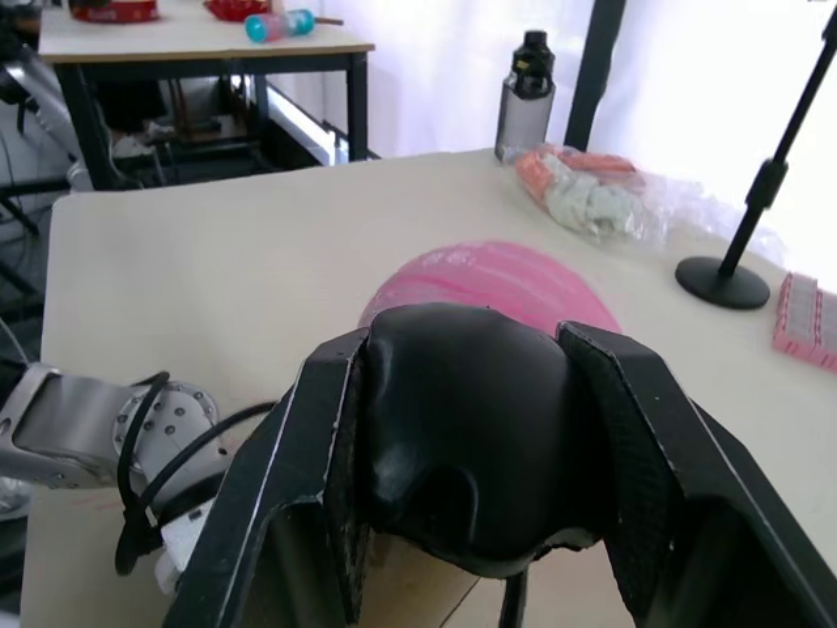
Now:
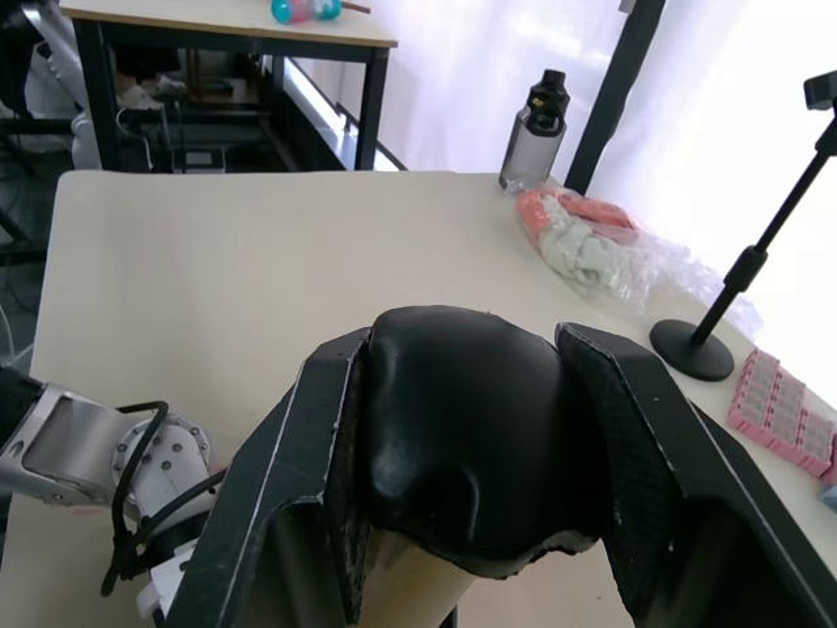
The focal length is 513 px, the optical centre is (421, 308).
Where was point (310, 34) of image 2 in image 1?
[286, 49]
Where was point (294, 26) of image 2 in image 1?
[270, 44]
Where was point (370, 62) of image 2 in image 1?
[350, 69]
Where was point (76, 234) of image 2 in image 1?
[72, 250]
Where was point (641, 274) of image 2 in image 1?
[657, 212]
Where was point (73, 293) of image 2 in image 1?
[74, 303]
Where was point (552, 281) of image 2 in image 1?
[564, 237]
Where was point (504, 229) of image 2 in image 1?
[506, 196]
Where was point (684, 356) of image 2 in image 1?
[715, 289]
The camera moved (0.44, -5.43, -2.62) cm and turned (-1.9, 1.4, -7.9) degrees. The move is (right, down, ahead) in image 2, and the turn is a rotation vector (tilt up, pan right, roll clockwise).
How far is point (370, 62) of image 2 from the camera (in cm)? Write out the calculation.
Same point in image 1: (350, 69)
Lens distortion: small
Without the rotation = (350, 69) rotated by (1.9, -1.4, 7.9) degrees = (371, 39)
Disparity in y = 39 - 62 = -23 px
Pixels from centre = 39 - 308 = -269 px
Depth = (focal length · move down - pixels from centre · move ahead) / disparity = (513 · (-5.43) - (-269) · (-2.62)) / (-23) = (-2785.59 - 704.78) / (-23) = -3490.37 / (-23) = 151.8 cm
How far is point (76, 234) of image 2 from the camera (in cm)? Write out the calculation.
Same point in image 1: (72, 250)
Lens distortion: small
Without the rotation = (72, 250) rotated by (1.9, -1.4, 7.9) degrees = (64, 182)
Disparity in y = 182 - 234 = -52 px
Pixels from centre = 182 - 308 = -126 px
Depth = (focal length · move down - pixels from centre · move ahead) / disparity = (513 · (-5.43) - (-126) · (-2.62)) / (-52) = (-2785.59 - 330.12) / (-52) = -3115.71 / (-52) = 59.9 cm
